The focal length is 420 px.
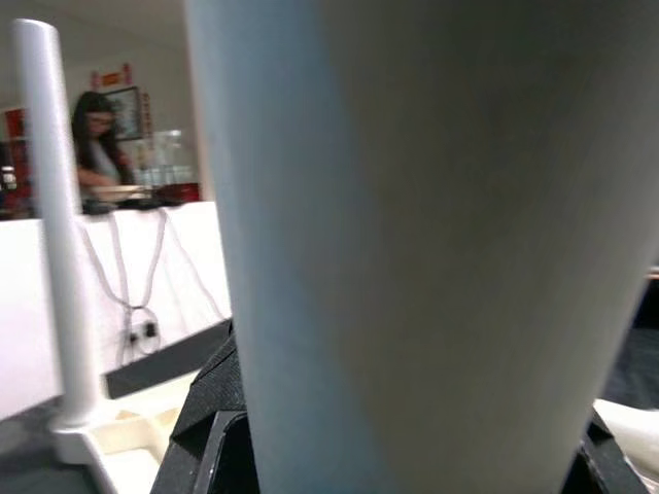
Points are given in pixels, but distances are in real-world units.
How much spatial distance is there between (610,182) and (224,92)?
0.04 meters

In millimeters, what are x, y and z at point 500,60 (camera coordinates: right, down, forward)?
(16, -17, 37)

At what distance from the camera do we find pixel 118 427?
1.426ft

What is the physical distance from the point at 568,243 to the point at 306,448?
0.141 ft

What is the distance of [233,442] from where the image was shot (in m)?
0.06

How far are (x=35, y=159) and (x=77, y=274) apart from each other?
0.407 ft

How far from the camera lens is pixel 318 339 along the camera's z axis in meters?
0.05

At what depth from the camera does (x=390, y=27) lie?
0.04 m

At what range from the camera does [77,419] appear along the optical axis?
0.43 meters

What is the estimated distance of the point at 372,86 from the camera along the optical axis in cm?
3.9

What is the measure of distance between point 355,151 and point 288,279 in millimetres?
17

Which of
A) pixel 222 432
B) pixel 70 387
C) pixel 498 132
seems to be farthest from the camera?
pixel 70 387

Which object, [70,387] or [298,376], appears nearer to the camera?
[298,376]

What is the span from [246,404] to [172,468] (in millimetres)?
14

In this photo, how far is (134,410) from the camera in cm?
47.2

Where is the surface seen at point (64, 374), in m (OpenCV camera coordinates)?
(-0.268, 0.132, 0.421)

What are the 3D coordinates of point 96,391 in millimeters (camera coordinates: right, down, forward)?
(-247, 157, 442)

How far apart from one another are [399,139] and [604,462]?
6.0cm

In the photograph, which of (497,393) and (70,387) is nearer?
(497,393)

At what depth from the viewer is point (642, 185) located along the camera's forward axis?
0.141ft

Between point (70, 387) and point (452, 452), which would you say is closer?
point (452, 452)

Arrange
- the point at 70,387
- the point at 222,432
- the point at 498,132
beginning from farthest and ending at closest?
the point at 70,387, the point at 222,432, the point at 498,132

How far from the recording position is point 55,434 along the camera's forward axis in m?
0.42
